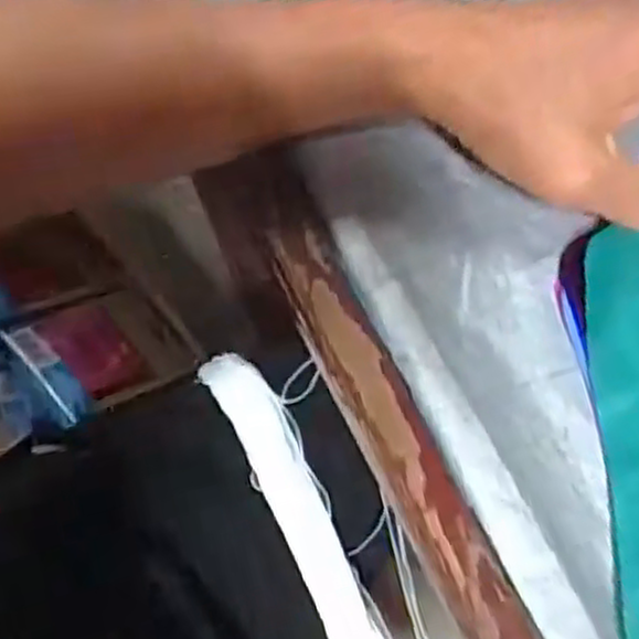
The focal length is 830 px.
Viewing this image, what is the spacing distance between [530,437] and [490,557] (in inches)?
1.87

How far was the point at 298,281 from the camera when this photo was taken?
1.008 feet

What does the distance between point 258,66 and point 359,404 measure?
0.121 metres

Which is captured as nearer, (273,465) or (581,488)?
(581,488)

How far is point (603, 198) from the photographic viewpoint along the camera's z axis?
0.293 meters

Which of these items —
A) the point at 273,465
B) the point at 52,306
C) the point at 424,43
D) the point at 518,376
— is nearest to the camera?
the point at 424,43

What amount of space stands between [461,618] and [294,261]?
0.139 metres

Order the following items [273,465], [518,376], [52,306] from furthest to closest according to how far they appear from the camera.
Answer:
[52,306] > [273,465] > [518,376]

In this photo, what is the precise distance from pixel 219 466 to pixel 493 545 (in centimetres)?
21.2

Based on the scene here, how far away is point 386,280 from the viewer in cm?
31.6

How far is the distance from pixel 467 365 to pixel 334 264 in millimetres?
63

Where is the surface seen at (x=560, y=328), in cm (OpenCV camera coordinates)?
(9.4, 0.4, 32.0)

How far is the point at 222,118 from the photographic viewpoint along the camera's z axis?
0.297m

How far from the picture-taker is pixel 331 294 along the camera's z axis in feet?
1.017

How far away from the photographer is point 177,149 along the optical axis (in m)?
0.302

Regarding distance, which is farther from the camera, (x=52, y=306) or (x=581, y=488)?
(x=52, y=306)

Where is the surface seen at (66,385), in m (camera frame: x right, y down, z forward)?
(-0.222, 0.059, 0.736)

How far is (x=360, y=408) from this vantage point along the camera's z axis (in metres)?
0.295

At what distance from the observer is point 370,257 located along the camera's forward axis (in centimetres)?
31.9

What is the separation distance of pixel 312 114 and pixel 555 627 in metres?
0.196

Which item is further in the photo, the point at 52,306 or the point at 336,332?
the point at 52,306

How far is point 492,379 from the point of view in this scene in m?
0.308

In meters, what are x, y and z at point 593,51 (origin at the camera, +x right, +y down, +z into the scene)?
(0.093, -0.091, 0.285)
